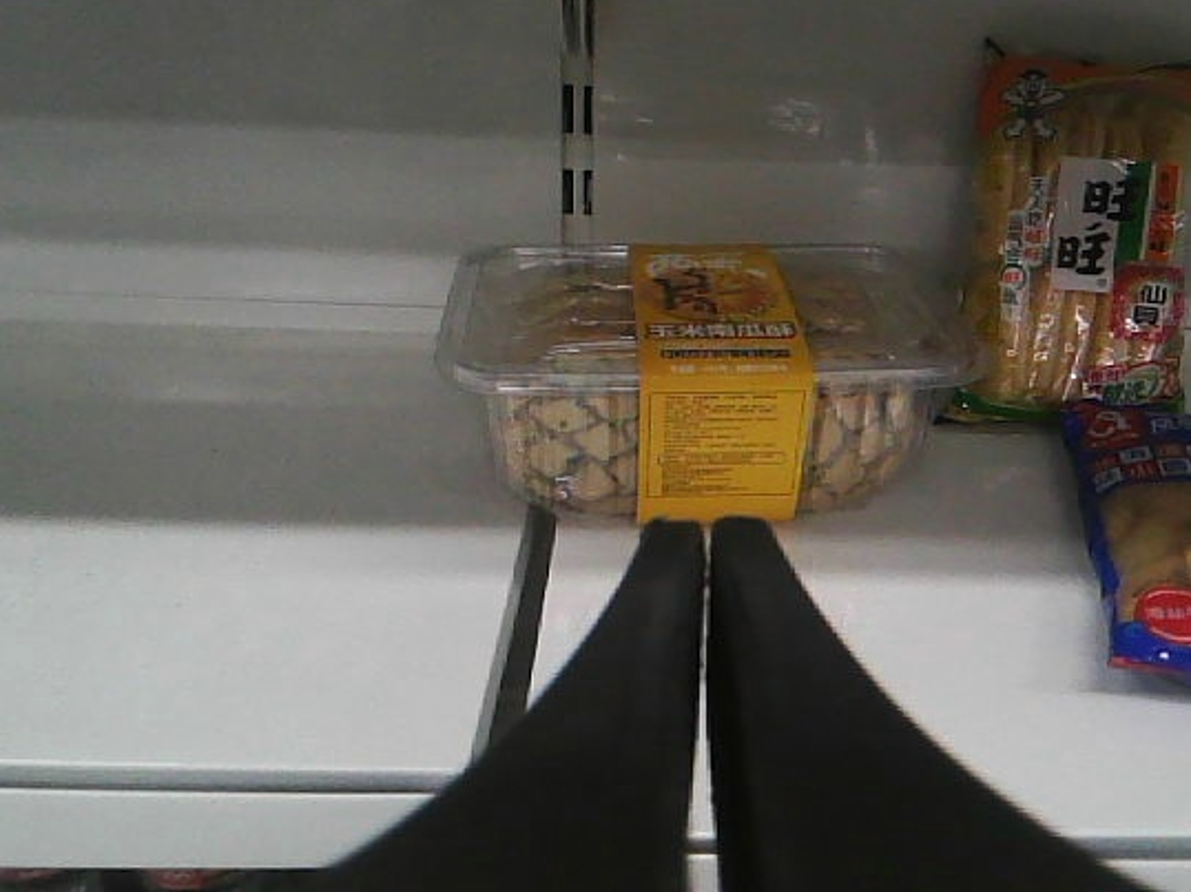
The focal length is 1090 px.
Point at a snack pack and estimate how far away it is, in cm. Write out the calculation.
Position in the image: (1072, 304)
Endpoints: (1075, 399), (1106, 66)
Size in the image = √((1106 − 1075)² + (399 − 66)²) = 334 px
Real size ≈ 17.7 cm
Depth = focal length × real size / size in the image = 1090 × 17.7 / 334 = 57.8 cm
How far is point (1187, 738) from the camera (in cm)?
39.1
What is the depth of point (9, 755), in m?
0.37
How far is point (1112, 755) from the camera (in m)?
0.38
